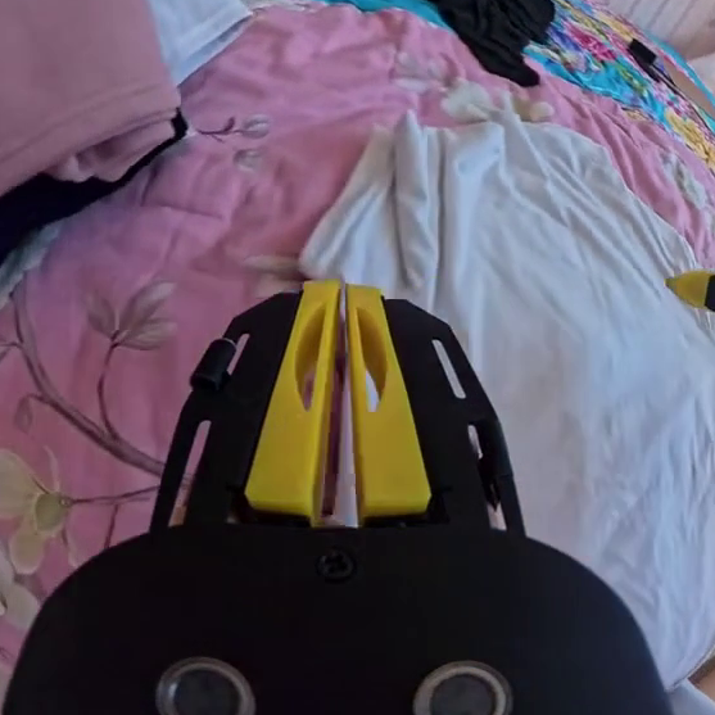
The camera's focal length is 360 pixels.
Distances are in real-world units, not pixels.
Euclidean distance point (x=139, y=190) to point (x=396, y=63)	35.9 cm
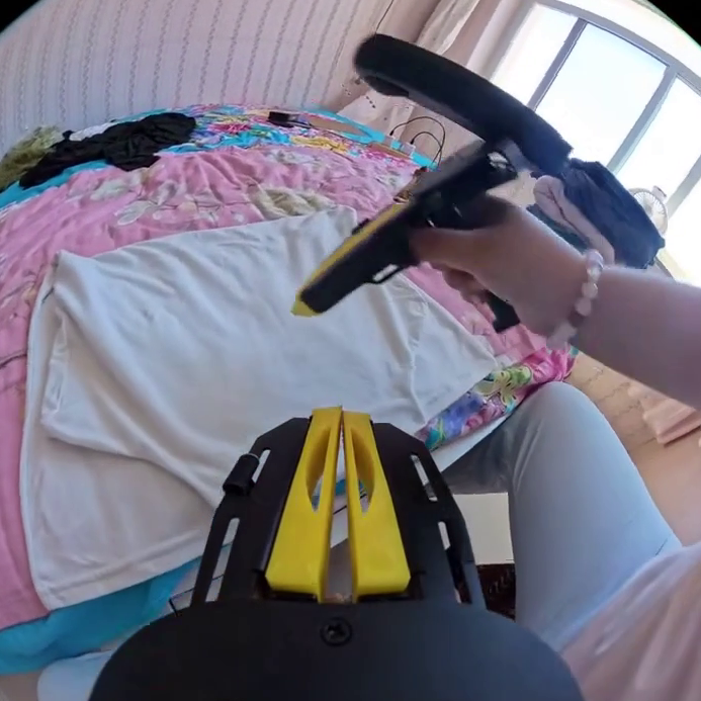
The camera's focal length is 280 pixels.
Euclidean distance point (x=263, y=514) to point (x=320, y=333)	28.3 cm
